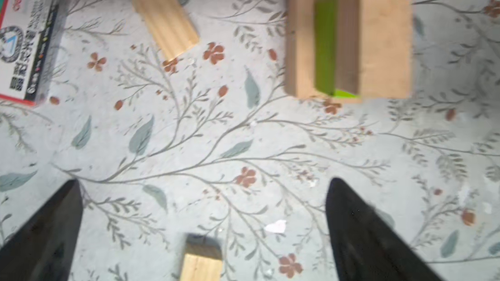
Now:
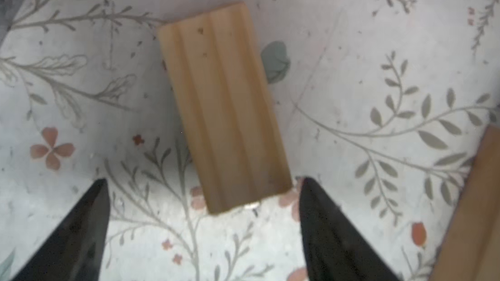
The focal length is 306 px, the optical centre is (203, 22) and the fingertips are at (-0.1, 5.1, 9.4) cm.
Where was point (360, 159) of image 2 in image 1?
[234, 27]
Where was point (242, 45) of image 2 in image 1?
out of view
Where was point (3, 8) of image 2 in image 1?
[64, 3]
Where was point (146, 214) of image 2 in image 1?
[145, 80]
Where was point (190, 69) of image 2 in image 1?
[144, 4]
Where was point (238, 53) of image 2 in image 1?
out of view
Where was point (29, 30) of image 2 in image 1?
[75, 13]
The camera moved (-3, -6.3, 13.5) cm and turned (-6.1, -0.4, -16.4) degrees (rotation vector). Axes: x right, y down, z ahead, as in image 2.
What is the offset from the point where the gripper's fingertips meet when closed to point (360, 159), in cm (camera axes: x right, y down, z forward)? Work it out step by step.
Match in image 1: (234, 27)
Lens distortion: small
With the camera's turn undone = (234, 27) rotated by (6.1, 0.4, 16.4) degrees = (238, 4)
Parallax in y = 4 - 159 = -155 px
Pixels from centre = 4 - 22 = -18 px
Depth = (focal length · move down - pixels from centre · move ahead) / parallax = (306 · (-6.3) - (-18) · 13.5) / (-155) = (-1927.8 - (-243)) / (-155) = -1684.8 / (-155) = 10.9 cm
Right of the camera ≈ 5.6 cm
Down from the camera ≈ 4.6 cm
From the fingertips = (right, down, depth) - fingertips = (5.6, 4.6, 10.9) - (-0.1, 5.1, 9.4) = (5.7, -0.5, 1.5) cm
Is that point where the fingertips would close? no
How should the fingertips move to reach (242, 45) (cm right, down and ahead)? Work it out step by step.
Match in image 1: out of view, so can't triangulate
Estimated depth ≈ 9.5 cm
Right of the camera = (x - centre x) · depth / focal length = (242 - 203) · 9.5 / 306 = 1.2 cm
Down from the camera = (y - centre y) · depth / focal length = (45 - 22) · 9.5 / 306 = 0.7 cm
From the fingertips = (right, down, depth) - fingertips = (1.2, 0.7, 9.5) - (-0.1, 5.1, 9.4) = (1.3, -4.4, 0.1) cm
Is that point where the fingertips would close? no
